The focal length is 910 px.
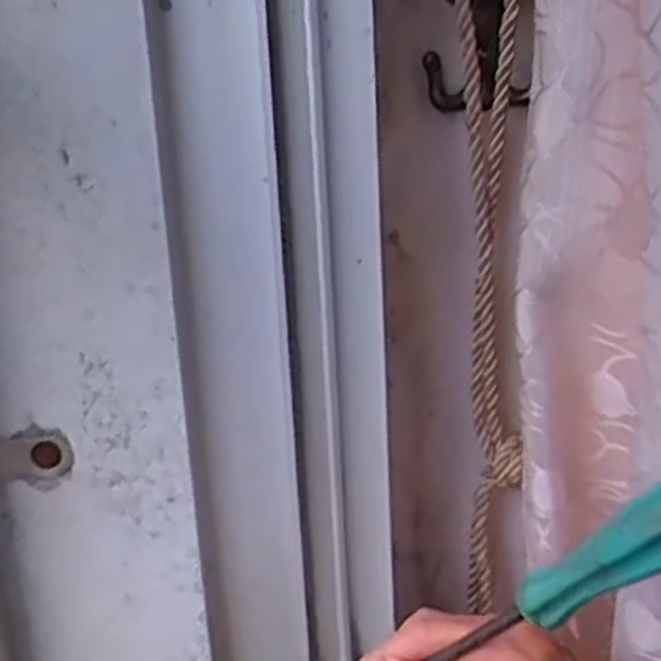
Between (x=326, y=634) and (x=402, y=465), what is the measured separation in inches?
4.25

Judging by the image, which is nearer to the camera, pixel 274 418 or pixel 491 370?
pixel 274 418

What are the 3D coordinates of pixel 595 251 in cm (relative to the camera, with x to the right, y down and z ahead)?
(11.2, -3.3, 38.0)

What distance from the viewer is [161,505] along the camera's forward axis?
440mm

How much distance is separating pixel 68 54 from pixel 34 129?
1.42 inches

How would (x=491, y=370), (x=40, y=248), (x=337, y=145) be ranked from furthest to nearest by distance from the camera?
(x=491, y=370) > (x=40, y=248) > (x=337, y=145)

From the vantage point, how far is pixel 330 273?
0.37 meters

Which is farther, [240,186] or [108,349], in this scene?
[108,349]

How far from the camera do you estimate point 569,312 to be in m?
0.40

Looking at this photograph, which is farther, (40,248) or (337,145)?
(40,248)

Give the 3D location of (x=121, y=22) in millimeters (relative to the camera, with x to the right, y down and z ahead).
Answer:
(-85, -125, 367)

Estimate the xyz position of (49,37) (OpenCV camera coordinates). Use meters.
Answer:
(-0.116, -0.121, 0.374)

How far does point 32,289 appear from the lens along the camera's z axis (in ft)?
1.34

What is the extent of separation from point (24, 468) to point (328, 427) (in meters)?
0.15

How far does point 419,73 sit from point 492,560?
0.828ft

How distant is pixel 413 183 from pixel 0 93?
0.19 m

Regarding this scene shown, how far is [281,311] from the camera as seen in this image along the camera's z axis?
37.5cm

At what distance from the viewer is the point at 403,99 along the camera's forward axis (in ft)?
1.40

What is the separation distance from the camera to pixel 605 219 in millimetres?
374

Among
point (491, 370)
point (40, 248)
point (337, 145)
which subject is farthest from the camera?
point (491, 370)

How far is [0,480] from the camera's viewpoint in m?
0.44

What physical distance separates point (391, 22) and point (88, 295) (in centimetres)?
18.6

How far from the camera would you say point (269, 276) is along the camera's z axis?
37.3 centimetres
